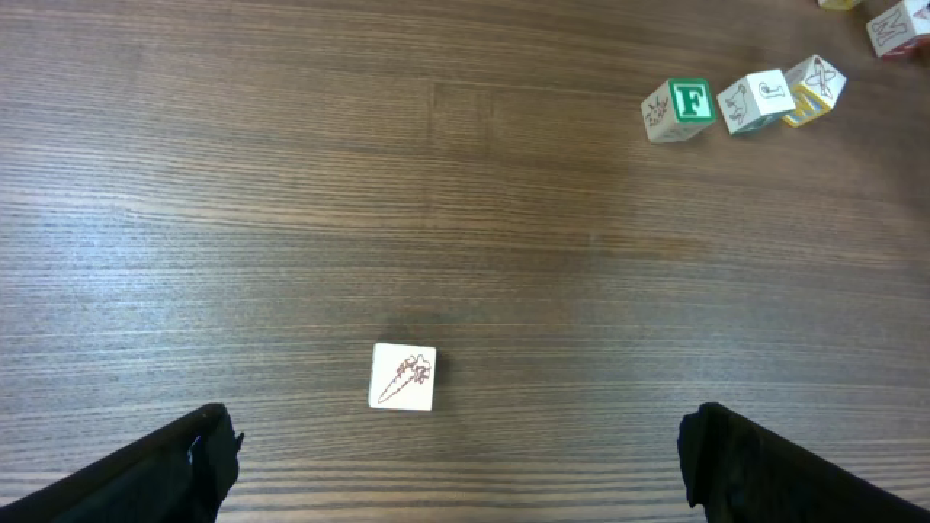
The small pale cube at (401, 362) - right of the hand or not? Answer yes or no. No
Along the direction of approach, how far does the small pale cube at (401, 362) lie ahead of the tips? 11.0 centimeters
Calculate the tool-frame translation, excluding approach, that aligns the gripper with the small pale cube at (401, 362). 3.0 centimeters to the left, 6.9 centimeters down
